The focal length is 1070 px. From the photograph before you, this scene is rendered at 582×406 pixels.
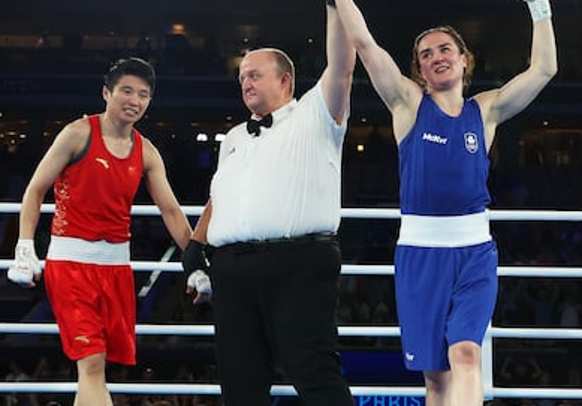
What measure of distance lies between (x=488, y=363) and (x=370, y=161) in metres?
14.6

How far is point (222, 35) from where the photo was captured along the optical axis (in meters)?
21.9

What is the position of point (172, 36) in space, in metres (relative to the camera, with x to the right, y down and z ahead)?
(-2.15, -3.03, 19.60)

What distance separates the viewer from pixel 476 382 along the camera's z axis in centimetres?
290

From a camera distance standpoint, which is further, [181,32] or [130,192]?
[181,32]

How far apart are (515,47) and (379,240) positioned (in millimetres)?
8428

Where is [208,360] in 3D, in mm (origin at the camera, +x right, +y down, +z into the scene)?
(-884, 1698, 11692)

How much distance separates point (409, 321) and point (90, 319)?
965 millimetres

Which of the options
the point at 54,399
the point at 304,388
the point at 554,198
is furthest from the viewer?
the point at 554,198

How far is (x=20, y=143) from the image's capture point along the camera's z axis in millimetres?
21798

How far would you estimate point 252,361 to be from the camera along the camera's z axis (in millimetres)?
3059

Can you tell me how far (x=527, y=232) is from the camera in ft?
49.5

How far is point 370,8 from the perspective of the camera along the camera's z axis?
18.8 m

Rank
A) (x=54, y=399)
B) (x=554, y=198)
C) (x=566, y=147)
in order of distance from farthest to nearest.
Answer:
1. (x=566, y=147)
2. (x=554, y=198)
3. (x=54, y=399)

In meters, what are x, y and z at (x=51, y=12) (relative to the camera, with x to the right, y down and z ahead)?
(-4.63, -3.70, 21.05)

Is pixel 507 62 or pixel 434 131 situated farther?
pixel 507 62

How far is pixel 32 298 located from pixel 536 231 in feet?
22.8

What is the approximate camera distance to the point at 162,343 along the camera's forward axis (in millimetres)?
11517

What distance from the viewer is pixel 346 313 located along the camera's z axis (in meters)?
12.4

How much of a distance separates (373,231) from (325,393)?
11.8 meters

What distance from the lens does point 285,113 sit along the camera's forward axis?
310 centimetres

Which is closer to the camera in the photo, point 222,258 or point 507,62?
point 222,258

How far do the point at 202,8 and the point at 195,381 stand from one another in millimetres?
9979
